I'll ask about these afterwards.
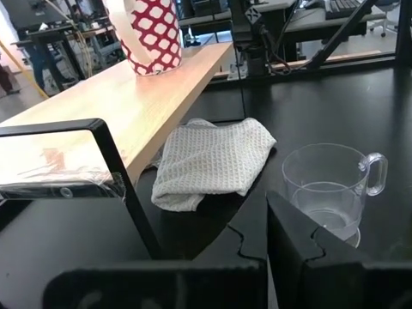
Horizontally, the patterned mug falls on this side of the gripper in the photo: left
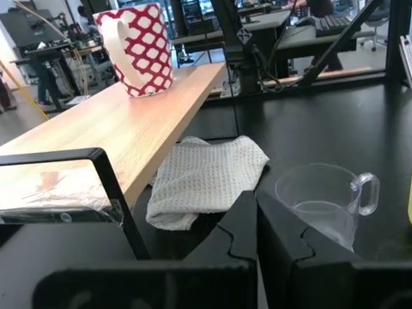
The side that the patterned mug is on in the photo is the left.
